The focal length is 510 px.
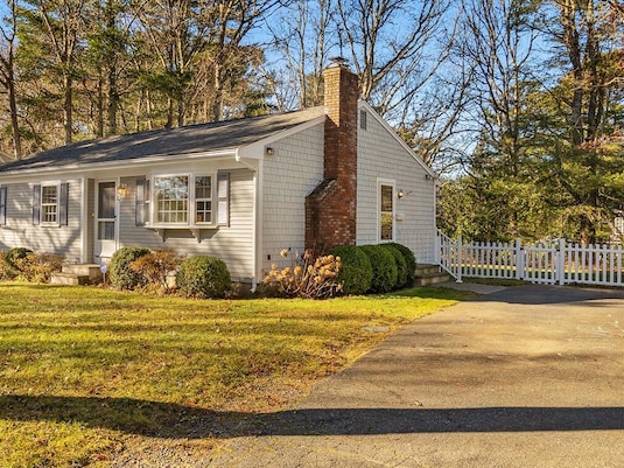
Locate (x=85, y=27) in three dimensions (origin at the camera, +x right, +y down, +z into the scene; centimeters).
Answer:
(-939, -856, 2092)

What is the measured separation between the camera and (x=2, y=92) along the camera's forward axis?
20.7 metres

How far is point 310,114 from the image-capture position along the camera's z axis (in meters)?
12.6

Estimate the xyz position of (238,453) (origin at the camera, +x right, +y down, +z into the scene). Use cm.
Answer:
(-49, 144, 336)

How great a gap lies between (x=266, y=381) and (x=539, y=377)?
8.84 feet

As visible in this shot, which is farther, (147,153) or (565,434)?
(147,153)

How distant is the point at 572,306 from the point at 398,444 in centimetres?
782

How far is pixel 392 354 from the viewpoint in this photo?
19.7ft

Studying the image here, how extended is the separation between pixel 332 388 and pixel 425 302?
18.9 ft

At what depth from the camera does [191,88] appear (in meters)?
22.0

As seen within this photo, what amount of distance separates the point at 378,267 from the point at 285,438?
807 cm

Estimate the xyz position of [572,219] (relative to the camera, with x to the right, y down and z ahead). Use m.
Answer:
(8.95, -0.48, 18.05)

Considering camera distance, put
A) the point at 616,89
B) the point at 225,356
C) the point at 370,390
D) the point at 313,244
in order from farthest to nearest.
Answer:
the point at 616,89
the point at 313,244
the point at 225,356
the point at 370,390

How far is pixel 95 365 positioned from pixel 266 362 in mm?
1754

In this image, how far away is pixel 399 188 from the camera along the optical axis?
14.3 m

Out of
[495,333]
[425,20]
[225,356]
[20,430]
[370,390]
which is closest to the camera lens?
[20,430]

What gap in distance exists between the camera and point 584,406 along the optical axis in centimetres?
431

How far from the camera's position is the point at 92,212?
1353 centimetres

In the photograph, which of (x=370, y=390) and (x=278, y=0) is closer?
(x=370, y=390)

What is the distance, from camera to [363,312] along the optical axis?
8844 mm

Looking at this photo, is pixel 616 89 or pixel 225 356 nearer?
pixel 225 356

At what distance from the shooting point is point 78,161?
44.8 feet

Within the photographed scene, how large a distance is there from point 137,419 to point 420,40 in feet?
75.5
